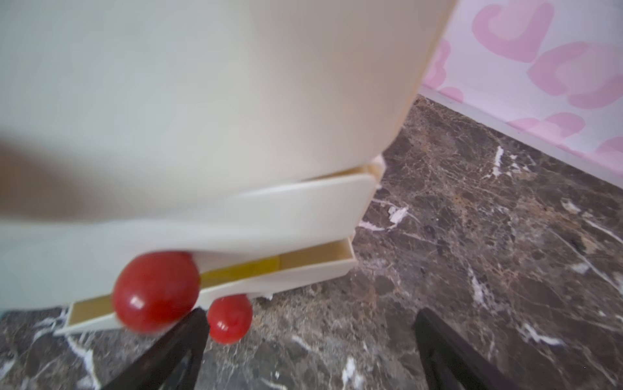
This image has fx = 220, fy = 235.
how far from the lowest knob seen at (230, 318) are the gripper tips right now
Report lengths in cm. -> Approximately 7.2 cm
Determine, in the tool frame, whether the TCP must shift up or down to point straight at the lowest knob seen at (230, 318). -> Down
